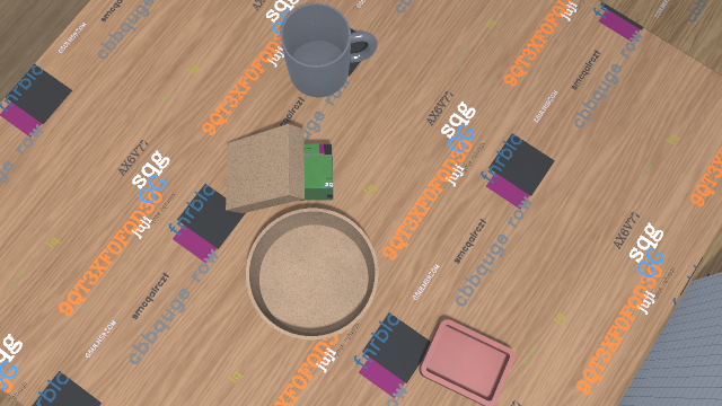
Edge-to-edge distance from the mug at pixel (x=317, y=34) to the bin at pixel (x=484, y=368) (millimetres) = 271
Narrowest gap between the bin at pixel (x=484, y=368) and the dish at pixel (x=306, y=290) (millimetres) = 72
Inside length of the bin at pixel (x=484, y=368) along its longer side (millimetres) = 70
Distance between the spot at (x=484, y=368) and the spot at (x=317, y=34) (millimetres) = 395
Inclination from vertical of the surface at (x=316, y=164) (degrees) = 90
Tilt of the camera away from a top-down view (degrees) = 14
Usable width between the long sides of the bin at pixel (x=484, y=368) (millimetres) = 50
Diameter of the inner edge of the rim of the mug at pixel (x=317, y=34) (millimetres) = 66
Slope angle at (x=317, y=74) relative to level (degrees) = 89
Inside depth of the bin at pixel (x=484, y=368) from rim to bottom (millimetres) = 18
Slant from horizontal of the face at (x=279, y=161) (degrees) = 40
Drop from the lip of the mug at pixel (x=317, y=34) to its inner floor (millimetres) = 77
